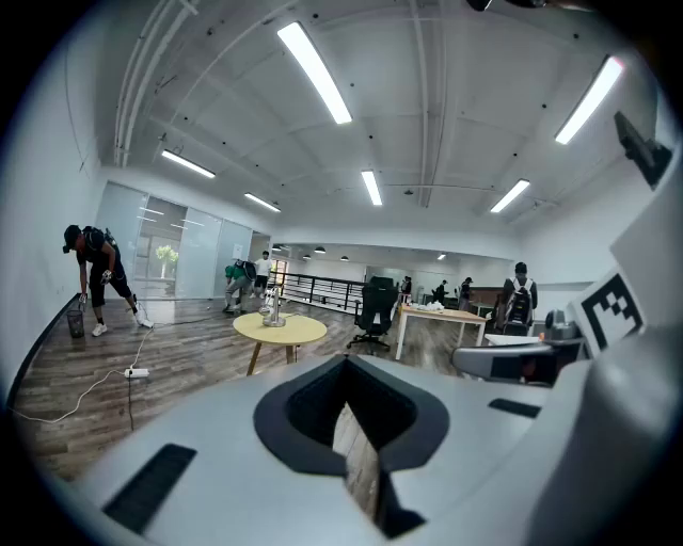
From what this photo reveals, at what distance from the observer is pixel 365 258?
5.679 metres

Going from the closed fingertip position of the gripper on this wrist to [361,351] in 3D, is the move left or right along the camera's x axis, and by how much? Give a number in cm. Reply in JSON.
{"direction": "right", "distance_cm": 26.4}

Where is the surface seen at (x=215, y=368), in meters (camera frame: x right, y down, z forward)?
(-1.295, 0.954, 1.235)

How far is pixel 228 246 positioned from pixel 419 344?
18.572 ft

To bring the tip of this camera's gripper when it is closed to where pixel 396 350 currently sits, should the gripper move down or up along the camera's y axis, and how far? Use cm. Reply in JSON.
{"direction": "down", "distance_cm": 119.0}

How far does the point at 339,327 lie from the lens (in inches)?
133.46

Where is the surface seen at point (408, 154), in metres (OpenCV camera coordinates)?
(1.301, -2.418, 2.657)

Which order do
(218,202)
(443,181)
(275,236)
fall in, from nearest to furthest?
(443,181) < (218,202) < (275,236)

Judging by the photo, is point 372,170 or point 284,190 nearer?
point 372,170

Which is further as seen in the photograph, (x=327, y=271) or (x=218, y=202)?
(x=327, y=271)

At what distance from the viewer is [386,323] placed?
2.247m

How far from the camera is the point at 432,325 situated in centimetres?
427.2

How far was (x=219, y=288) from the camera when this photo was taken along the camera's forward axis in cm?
411.5

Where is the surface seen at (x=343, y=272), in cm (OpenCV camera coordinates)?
(-0.3, -7.0, 581.9)

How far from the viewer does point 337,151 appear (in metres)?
3.007

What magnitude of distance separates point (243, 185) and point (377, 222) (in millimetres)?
4345

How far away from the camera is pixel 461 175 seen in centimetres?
265.4

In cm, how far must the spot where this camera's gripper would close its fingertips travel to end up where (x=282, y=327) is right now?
96.5

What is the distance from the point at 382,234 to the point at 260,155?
12.640 feet

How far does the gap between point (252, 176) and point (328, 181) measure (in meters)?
2.123

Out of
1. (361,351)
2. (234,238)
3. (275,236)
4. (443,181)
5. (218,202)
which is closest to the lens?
(361,351)

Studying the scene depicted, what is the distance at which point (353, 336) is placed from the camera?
116.28 inches

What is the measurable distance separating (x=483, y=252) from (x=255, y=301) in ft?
21.908

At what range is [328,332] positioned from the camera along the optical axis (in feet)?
9.921

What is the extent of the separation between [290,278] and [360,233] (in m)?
3.170

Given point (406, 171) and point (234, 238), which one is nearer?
point (406, 171)

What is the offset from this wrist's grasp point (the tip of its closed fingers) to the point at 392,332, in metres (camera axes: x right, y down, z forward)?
(1.079, 1.233, 3.272)
